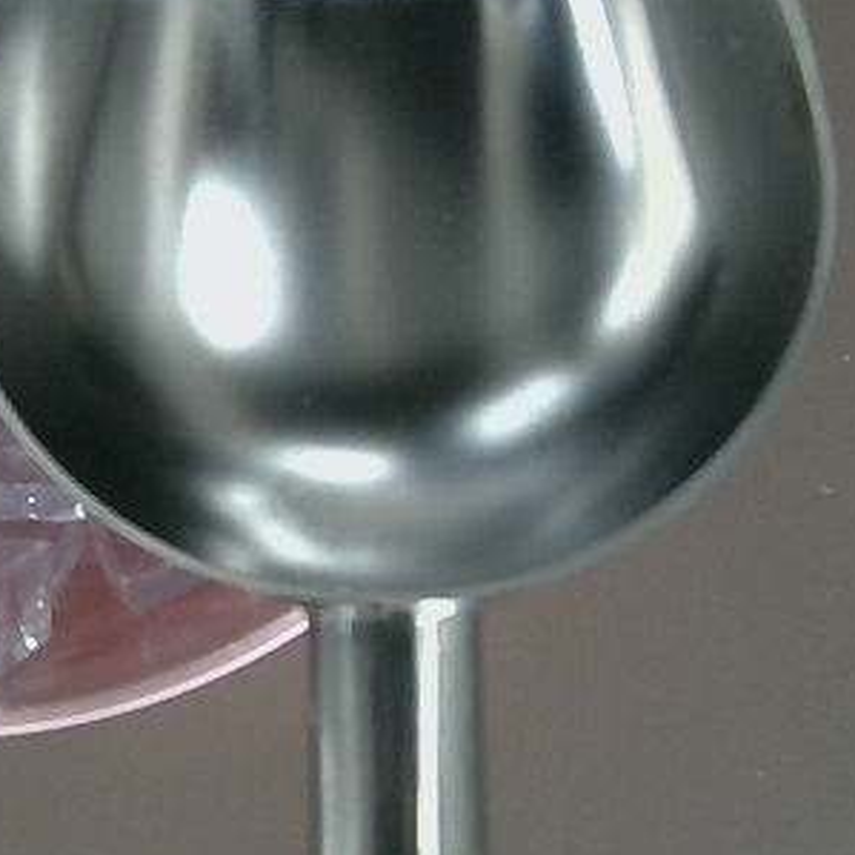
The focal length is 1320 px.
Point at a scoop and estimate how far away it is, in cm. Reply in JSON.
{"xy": [396, 293], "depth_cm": 13.3}
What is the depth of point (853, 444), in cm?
29.2
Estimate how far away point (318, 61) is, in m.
0.136
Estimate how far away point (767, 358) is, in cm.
14.6
